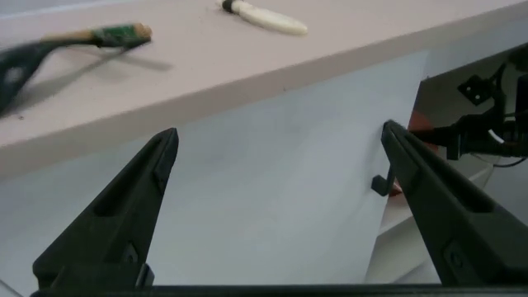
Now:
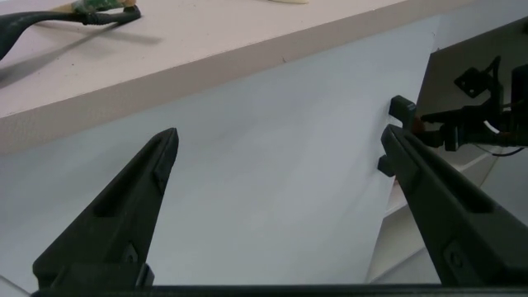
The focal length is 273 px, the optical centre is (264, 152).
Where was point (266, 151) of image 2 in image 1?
[265, 170]
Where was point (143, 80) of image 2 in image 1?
[156, 105]
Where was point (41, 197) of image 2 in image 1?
[55, 210]
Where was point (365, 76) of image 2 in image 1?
[359, 102]
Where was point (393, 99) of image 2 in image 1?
[385, 123]
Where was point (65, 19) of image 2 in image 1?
[83, 43]
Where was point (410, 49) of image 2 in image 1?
[401, 78]
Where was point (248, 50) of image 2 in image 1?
[252, 80]
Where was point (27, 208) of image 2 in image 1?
[41, 220]
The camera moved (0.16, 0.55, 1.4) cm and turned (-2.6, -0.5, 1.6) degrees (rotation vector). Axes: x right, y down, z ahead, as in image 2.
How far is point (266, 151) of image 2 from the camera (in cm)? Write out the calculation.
Same point in image 1: (265, 170)
Lens distortion: small
Corrected for the turn = (265, 170) rotated by (2.6, 0.5, -1.6) degrees = (268, 158)
Shift in y = 158 - 151 = 7 px, too small to triangulate
Estimated depth ≈ 22.4 cm
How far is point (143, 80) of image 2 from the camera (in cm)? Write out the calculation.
Same point in image 1: (156, 105)
Lens distortion: small
Corrected for the turn = (156, 105) rotated by (2.6, 0.5, -1.6) degrees = (156, 95)
Shift in y = 95 - 80 = 15 px
Pixels from centre = 95 - 152 = -57 px
Depth = (focal length · move down - pixels from centre · move ahead) / shift = (273 · 0.55 - (-57) · 1.4) / 15 = (150.15 - (-79.8)) / 15 = 229.95 / 15 = 15.3 cm
